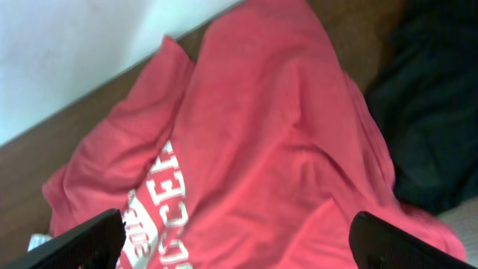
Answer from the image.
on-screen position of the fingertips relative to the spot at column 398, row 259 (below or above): Above
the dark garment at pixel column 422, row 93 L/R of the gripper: Right
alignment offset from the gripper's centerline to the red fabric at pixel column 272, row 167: 4.6 cm right and 10.3 cm down
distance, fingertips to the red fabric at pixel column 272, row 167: 23.2 cm
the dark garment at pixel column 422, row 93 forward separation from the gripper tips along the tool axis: 20.5 cm
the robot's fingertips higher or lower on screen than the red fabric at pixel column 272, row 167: Lower
